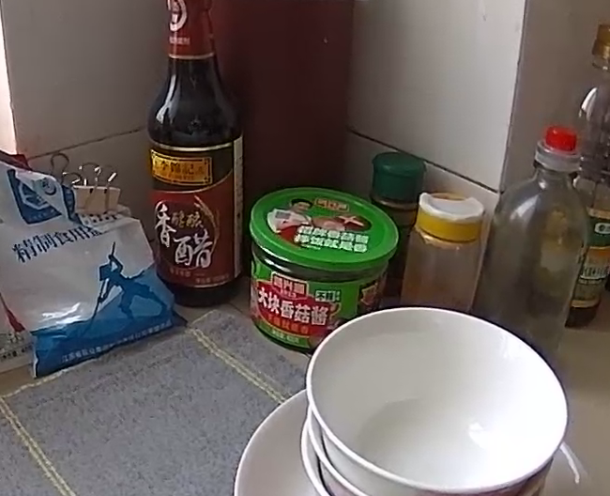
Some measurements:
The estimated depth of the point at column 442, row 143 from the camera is 53.5 cm.
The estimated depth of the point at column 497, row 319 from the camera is 47.2 cm.
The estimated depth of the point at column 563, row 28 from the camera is 48.0 cm.
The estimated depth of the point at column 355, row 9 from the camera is 55.6 cm.
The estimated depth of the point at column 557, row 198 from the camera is 43.2 cm.
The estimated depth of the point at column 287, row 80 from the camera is 51.7 cm.
